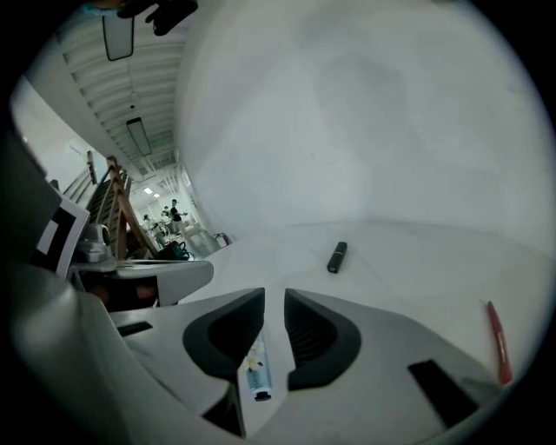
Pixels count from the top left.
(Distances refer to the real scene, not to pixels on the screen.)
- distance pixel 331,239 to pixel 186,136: 1.836 metres
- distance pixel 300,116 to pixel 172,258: 3.106 metres
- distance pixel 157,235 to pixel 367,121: 4.178 metres
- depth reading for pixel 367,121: 0.223 metres
